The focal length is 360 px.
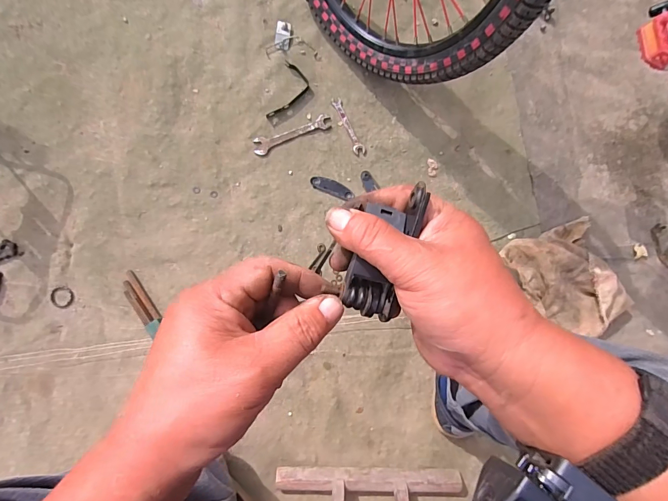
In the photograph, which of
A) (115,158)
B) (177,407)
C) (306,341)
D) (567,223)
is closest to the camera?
(177,407)

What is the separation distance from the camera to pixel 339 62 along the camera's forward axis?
2.259 feet

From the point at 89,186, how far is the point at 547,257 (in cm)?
80.8

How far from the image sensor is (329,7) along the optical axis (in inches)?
25.26

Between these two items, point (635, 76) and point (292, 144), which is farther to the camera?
point (635, 76)

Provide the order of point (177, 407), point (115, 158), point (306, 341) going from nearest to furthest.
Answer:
point (177, 407) < point (306, 341) < point (115, 158)

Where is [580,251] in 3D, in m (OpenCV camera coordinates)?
(0.439, 0.002, 0.649)

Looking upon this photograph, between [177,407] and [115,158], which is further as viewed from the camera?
[115,158]

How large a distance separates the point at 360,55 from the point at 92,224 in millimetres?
555

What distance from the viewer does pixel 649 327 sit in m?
0.725

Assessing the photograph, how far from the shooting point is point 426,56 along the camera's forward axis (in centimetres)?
56.5

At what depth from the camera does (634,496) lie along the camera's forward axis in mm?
167

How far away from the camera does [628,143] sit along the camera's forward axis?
2.432ft

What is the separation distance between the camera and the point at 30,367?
24.48 inches

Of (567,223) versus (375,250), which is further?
(567,223)

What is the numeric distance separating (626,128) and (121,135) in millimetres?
979

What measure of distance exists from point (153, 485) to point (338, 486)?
55.0 cm

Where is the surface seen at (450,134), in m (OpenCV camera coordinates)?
(0.226, -0.226, 0.706)

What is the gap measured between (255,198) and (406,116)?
0.329 metres

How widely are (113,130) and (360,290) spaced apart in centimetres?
62.9

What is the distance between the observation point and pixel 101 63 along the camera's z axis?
25.23 inches

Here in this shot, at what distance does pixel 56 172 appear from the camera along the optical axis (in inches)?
24.55

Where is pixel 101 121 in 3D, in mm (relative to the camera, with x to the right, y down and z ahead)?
(-408, -226, 639)
